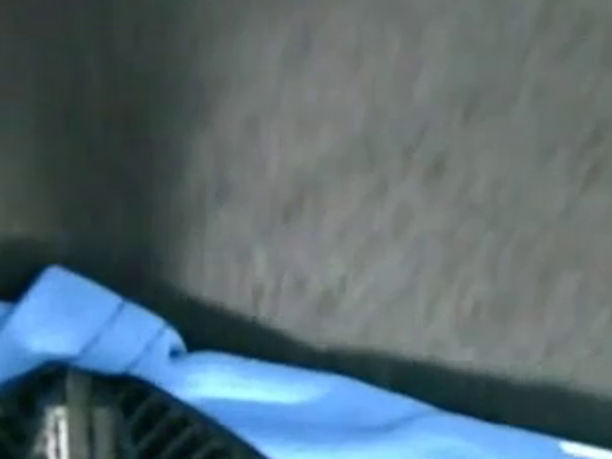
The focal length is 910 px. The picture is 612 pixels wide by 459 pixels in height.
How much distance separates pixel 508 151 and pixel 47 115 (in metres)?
0.063

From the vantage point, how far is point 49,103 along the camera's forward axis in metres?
0.121

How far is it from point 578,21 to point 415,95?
0.022m

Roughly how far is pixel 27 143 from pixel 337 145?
0.043 meters

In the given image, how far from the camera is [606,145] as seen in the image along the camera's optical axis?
5.17 inches

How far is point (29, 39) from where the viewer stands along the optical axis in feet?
0.388

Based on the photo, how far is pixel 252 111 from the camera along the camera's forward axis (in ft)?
0.408

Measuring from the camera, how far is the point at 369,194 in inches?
5.12

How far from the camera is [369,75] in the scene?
0.410 ft

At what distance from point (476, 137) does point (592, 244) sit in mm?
24

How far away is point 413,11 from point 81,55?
0.044 meters

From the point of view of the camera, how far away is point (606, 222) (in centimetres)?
13.5

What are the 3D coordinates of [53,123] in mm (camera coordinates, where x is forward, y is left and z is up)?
(122, 34, 15)

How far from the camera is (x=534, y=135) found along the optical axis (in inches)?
5.11

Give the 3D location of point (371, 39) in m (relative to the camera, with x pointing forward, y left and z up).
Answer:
(0.123, -0.008, 0.025)

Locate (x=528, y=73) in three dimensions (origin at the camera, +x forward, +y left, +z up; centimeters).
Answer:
(12.7, -2.9, 2.1)

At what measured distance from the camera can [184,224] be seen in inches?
5.05
